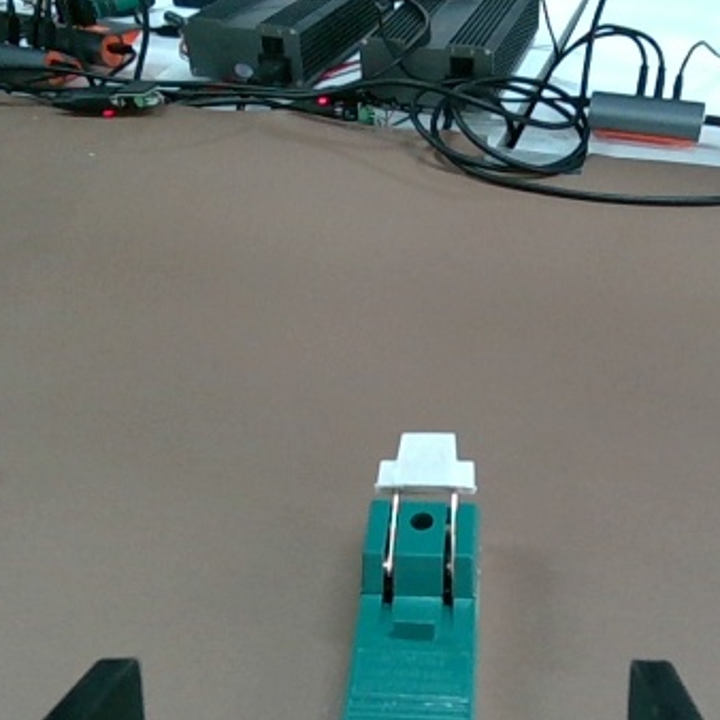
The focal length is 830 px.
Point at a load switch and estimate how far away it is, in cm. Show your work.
Position in the image: (414, 652)
Edge pixels: (354, 625), (476, 629)
Size in pixels = sqrt((476 - 354)^2 + (629 - 625)^2) = 122 px
True size ≈ 4.3 cm
Distance = focal length * true size / size in pixels = 830 * 4.3 / 122 = 29.3 cm
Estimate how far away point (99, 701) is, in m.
0.133
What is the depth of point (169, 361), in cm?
46.4
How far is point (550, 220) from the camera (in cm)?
58.4
